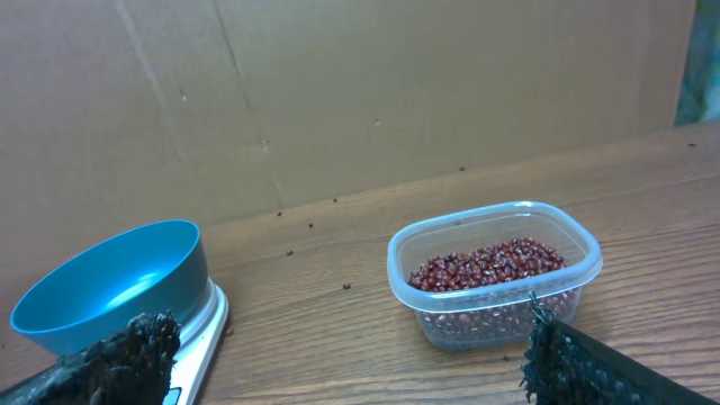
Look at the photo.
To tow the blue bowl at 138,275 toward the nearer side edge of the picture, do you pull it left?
yes
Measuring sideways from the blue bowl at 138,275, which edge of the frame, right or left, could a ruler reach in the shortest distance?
left
